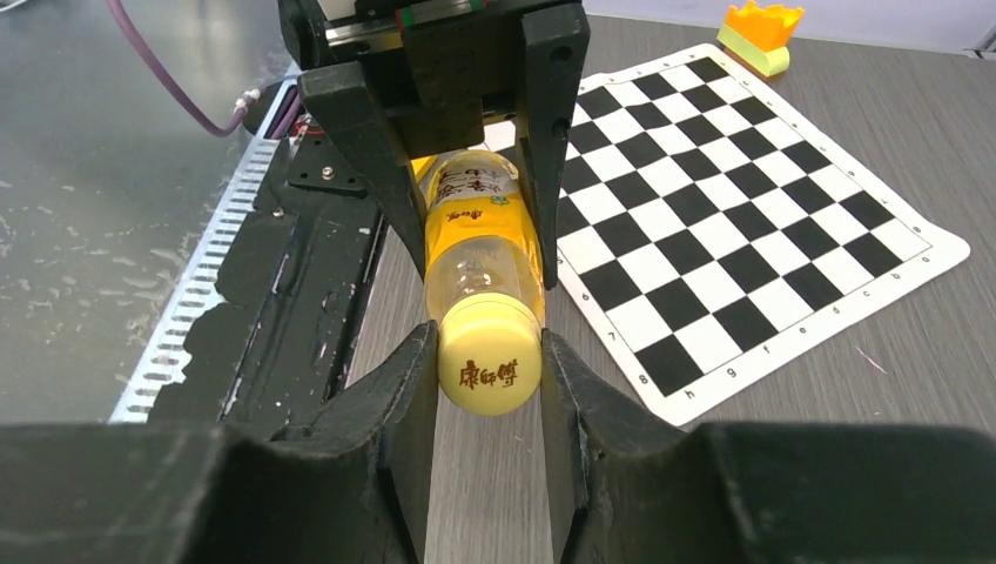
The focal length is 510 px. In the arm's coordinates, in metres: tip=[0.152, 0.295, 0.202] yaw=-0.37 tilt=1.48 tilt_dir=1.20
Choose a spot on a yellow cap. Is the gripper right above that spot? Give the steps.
Yellow cap: pixel (489, 328)
Going straight down, the gripper lands at: (490, 340)
Error right in the picture ~ -0.001 m
Error up in the picture ~ -0.005 m, ignoring height (the point only appears above the landing spot because of the viewpoint)
Picture right, in the arm's axes = (cos(yaw), sin(yaw)) = (cos(-0.37), sin(-0.37)) = (0.932, -0.362)
Picture up, in the arm's axes = (-sin(yaw), cos(yaw)) = (0.362, 0.932)
Move = error right * picture right + error up * picture up = -0.001 * (0.932, -0.362) + (-0.005) * (0.362, 0.932) = (-0.003, -0.004) m
Target = tip + move = (0.152, 0.295) + (-0.003, -0.004) = (0.149, 0.291) m
Distance to move = sqrt((-0.003)**2 + (-0.004)**2) = 0.005 m
Lined up (within 0.02 m)? 0.005 < 0.02, so yes
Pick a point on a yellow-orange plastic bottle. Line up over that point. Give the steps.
Yellow-orange plastic bottle: pixel (485, 296)
Going straight down, the gripper lands at: (490, 340)
Error right in the picture ~ -0.002 m
Error up in the picture ~ 0.008 m
Picture right, in the arm's axes = (cos(yaw), sin(yaw)) = (cos(-0.37), sin(-0.37)) = (0.932, -0.362)
Picture up, in the arm's axes = (-sin(yaw), cos(yaw)) = (0.362, 0.932)
Move = error right * picture right + error up * picture up = -0.002 * (0.932, -0.362) + 0.008 * (0.362, 0.932) = (0.001, 0.008) m
Target = tip + move = (0.152, 0.295) + (0.001, 0.008) = (0.153, 0.303) m
Distance to move = sqrt(0.001**2 + 0.008**2) = 0.008 m
Lined up before moving (within 0.02 m)? 0.008 < 0.02, so yes
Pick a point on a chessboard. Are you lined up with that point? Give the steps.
Chessboard: pixel (741, 241)
Going straight down, the gripper lands at: (490, 340)
Error right in the picture ~ 0.221 m
Error up in the picture ~ 0.197 m
Picture right, in the arm's axes = (cos(yaw), sin(yaw)) = (cos(-0.37), sin(-0.37)) = (0.932, -0.362)
Picture up, in the arm's axes = (-sin(yaw), cos(yaw)) = (0.362, 0.932)
Move = error right * picture right + error up * picture up = 0.221 * (0.932, -0.362) + 0.197 * (0.362, 0.932) = (0.277, 0.104) m
Target = tip + move = (0.152, 0.295) + (0.277, 0.104) = (0.429, 0.399) m
Distance to move = sqrt(0.277**2 + 0.104**2) = 0.296 m
Lined up (within 0.02 m)? 0.296 >= 0.02, so no
